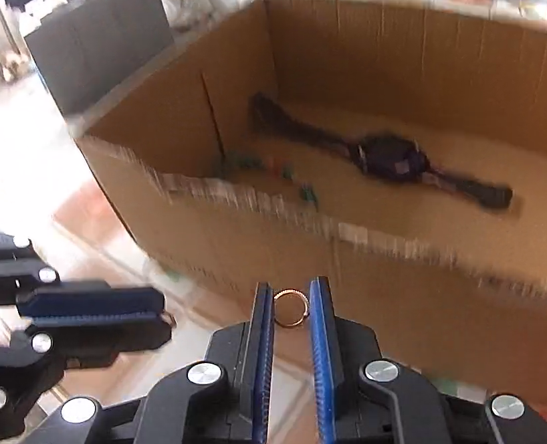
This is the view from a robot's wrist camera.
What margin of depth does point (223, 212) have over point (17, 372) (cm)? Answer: 6.4
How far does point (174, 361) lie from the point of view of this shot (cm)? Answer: 24.0
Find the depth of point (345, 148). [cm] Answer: 32.4
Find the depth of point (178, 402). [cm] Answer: 7.3
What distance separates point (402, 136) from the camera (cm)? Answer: 33.6
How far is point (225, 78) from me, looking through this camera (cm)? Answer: 32.1
